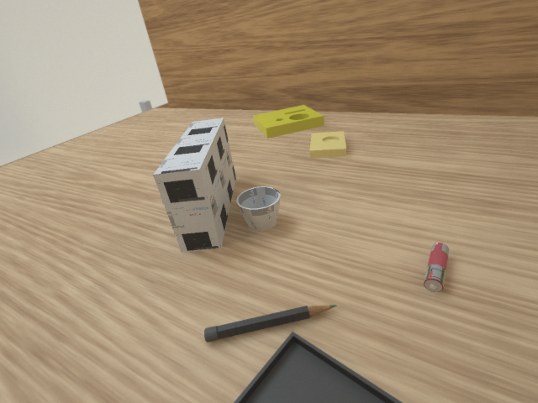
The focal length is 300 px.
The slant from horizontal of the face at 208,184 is 90 deg.
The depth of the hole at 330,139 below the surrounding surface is 0.006 m.
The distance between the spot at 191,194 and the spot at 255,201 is 0.097 m.
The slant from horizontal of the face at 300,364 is 0 deg.
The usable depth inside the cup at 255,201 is 0.033 m.
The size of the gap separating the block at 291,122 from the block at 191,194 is 0.174 m.
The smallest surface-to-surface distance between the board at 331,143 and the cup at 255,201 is 0.166 m.
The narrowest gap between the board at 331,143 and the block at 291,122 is 0.063 m.
